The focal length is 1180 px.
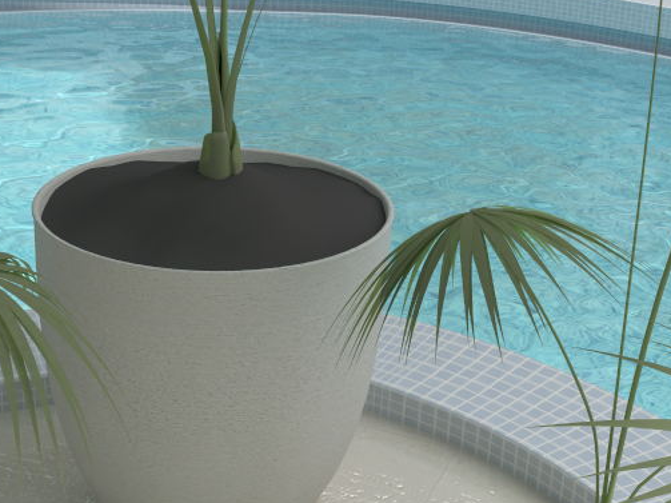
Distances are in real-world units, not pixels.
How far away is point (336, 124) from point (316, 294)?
3.88 meters

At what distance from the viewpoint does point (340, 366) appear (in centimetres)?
213

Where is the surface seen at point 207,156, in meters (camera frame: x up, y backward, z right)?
(0.17, -2.16, -0.23)

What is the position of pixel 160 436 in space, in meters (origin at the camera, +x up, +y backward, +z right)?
(-0.31, -2.08, -0.30)

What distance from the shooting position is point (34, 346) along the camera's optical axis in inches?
114

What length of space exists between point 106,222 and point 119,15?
6061mm

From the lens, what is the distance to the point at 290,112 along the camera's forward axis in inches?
236

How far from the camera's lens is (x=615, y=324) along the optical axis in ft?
12.8

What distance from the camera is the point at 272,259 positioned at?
79.8 inches

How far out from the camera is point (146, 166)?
2.46 m

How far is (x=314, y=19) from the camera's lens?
8131mm

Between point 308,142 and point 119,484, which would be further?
point 308,142

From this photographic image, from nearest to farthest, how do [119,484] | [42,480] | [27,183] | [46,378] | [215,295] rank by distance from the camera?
[215,295], [119,484], [42,480], [46,378], [27,183]

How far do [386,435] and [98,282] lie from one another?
96cm

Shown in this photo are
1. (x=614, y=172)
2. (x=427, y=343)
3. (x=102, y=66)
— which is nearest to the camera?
(x=427, y=343)

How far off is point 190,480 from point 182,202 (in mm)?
487

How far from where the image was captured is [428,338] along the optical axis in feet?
9.85

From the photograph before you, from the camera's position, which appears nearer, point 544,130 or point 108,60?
point 544,130

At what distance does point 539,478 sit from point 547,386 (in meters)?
0.32

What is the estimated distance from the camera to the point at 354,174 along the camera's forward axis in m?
2.42

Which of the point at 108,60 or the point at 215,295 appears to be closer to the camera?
the point at 215,295

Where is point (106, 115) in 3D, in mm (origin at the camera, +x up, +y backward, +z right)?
(660, -5781, -1103)

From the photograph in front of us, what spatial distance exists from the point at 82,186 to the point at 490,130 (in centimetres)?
382
